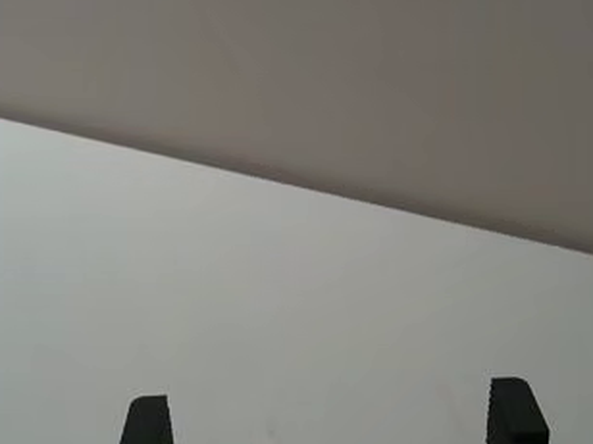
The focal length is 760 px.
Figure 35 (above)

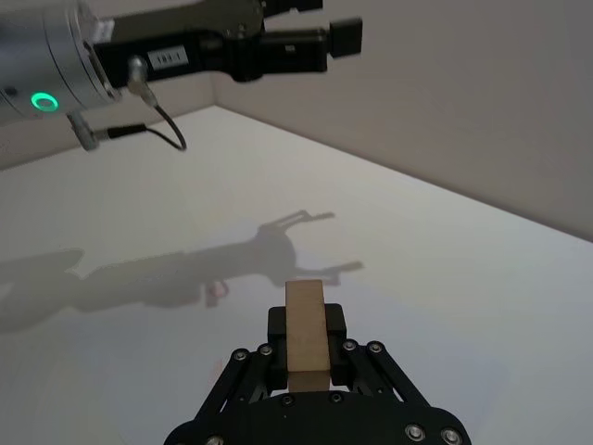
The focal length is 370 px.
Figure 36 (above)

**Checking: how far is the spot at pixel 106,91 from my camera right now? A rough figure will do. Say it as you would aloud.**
twenty-two centimetres

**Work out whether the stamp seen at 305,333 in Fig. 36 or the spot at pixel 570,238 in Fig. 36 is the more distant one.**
the spot at pixel 570,238 in Fig. 36

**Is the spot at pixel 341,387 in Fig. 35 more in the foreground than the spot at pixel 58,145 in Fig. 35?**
yes

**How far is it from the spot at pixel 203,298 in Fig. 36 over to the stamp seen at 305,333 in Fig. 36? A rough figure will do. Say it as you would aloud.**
nineteen centimetres

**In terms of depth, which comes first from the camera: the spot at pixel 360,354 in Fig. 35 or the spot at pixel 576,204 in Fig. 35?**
the spot at pixel 360,354 in Fig. 35

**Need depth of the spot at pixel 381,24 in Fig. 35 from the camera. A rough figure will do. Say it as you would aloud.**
thirty-nine centimetres

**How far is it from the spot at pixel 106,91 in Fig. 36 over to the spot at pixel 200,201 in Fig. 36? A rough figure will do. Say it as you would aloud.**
twenty-four centimetres

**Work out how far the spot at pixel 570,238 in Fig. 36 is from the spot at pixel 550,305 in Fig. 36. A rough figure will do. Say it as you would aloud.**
ten centimetres

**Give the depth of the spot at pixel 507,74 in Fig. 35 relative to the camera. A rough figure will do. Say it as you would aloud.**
thirty-nine centimetres

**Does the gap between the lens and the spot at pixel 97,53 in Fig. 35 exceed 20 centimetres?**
yes

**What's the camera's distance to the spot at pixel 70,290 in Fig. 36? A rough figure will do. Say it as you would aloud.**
thirty-four centimetres

